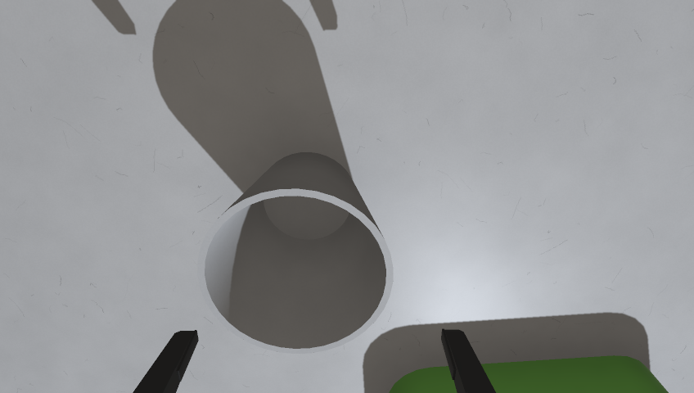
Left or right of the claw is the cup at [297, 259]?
Confirmed: left.
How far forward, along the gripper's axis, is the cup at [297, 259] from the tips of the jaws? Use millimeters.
88 millimeters.
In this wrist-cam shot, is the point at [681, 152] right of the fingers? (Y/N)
Y
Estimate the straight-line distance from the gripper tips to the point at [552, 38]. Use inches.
It's 7.4 inches.
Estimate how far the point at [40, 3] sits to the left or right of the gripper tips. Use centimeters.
About 14.1 centimeters left.
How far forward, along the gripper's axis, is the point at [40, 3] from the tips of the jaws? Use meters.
0.111 meters in the pointing direction.
